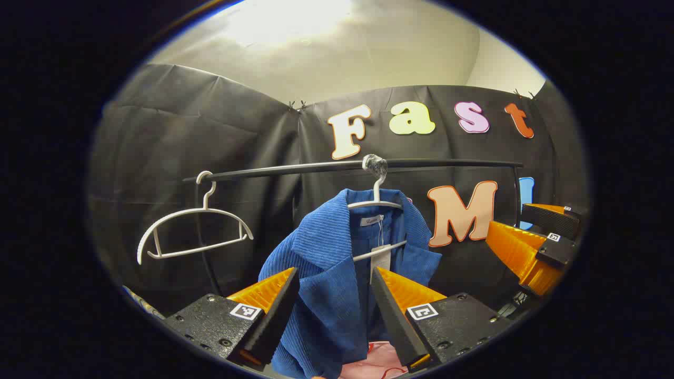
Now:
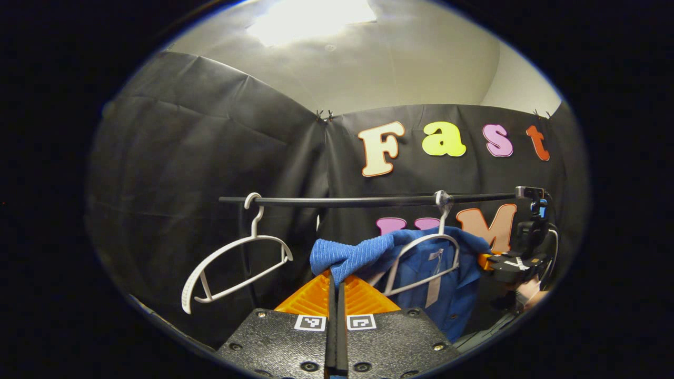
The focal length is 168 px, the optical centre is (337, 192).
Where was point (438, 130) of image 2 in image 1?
[405, 110]
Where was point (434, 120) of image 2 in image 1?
[401, 101]
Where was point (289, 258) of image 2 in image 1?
[249, 236]
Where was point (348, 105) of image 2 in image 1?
[322, 95]
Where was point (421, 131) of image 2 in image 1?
[388, 112]
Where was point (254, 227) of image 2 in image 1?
[205, 200]
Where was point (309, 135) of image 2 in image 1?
[281, 124]
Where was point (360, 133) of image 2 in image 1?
[329, 119]
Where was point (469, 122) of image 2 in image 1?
[439, 101]
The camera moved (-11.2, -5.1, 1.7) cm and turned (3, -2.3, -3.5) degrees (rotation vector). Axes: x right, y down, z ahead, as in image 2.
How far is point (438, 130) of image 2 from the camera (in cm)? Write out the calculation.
Same point in image 1: (405, 110)
Lens distortion: too large to triangulate
Estimated depth ≈ 69.6 cm
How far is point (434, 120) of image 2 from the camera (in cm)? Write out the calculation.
Same point in image 1: (401, 101)
Lens distortion: too large to triangulate
Estimated depth ≈ 71.7 cm
